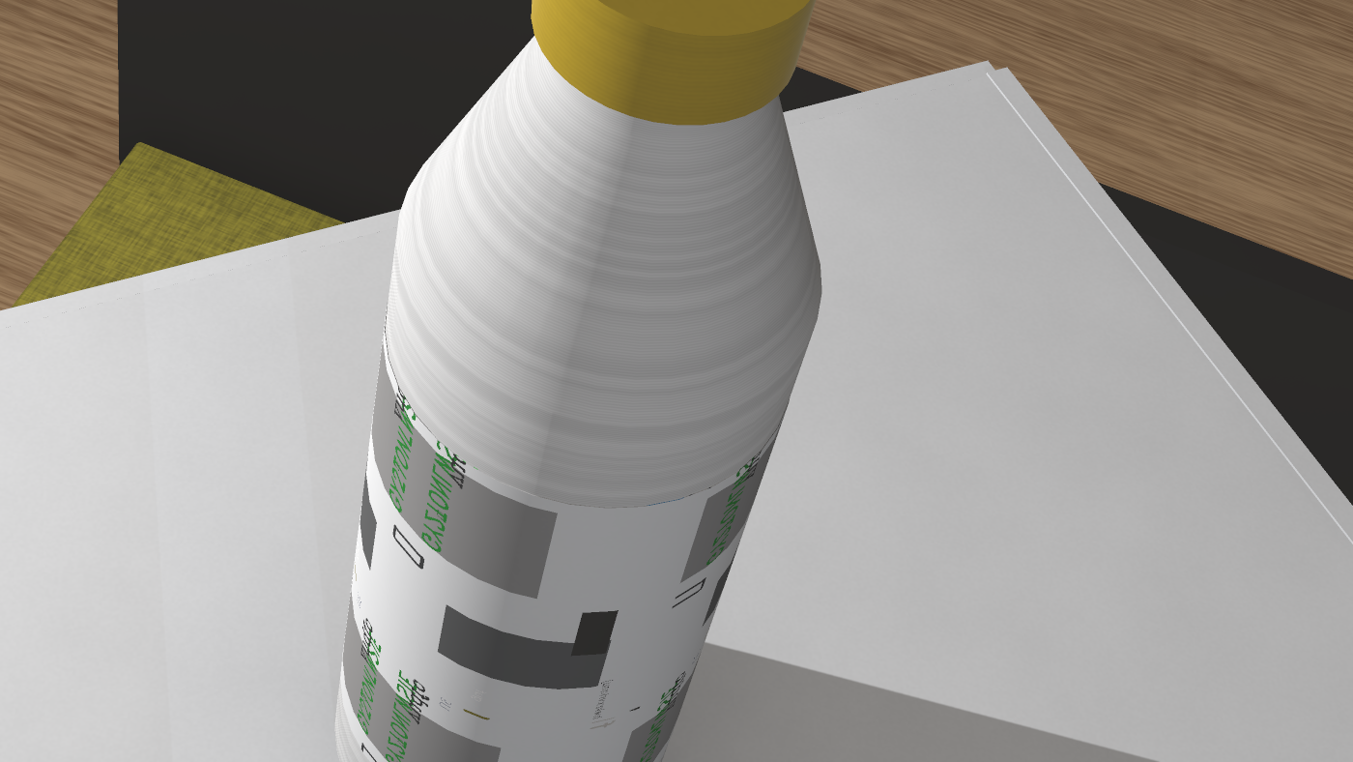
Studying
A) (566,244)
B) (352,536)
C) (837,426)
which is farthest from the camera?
(837,426)

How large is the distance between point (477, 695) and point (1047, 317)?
0.581 feet

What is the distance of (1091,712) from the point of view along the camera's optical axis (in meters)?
0.394

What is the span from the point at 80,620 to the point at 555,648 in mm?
104

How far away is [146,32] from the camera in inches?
43.22

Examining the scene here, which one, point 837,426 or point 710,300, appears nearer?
point 710,300

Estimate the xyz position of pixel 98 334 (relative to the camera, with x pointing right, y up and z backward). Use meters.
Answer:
(-0.102, 0.008, -0.407)

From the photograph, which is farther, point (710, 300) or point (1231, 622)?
point (1231, 622)

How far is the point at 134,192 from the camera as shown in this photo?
3.723ft

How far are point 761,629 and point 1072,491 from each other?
7.0 cm

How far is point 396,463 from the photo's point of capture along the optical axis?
0.965 feet

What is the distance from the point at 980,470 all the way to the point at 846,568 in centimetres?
3.6

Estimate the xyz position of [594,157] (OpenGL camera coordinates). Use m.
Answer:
(-0.009, 0.024, -0.251)

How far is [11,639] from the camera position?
366mm

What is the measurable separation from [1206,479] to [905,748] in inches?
3.52

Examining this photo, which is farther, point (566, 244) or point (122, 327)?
point (122, 327)

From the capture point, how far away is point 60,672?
0.364 metres

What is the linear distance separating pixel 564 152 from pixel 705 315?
0.025m

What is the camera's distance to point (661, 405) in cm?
26.6

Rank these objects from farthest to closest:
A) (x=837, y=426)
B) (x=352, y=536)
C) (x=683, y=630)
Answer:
(x=837, y=426) > (x=352, y=536) > (x=683, y=630)

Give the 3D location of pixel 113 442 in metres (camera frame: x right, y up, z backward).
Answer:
(-0.096, -0.010, -0.393)

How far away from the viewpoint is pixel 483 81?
1.045m

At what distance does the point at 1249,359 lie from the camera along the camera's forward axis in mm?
1006
